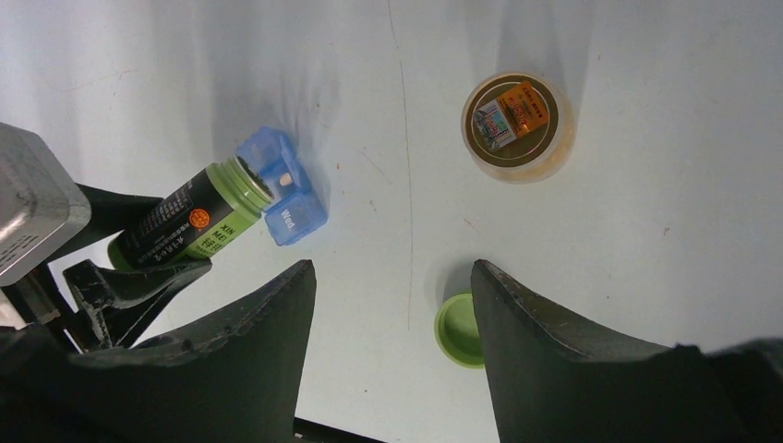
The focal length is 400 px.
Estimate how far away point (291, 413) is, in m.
0.117
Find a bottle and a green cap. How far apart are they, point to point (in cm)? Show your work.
Bottle: at (213, 208), depth ≈ 25.1 cm
Green cap: at (458, 339), depth ≈ 26.8 cm
Offset across the image ≈ 18.1 cm
Depth offset = 26.8 − 25.1 = 1.7 cm
Straight-line distance = √(offset across the image² + depth offset²) = √(18.1² + 1.7²) = 18.2 cm
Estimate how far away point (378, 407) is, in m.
0.305
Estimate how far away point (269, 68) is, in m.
0.315
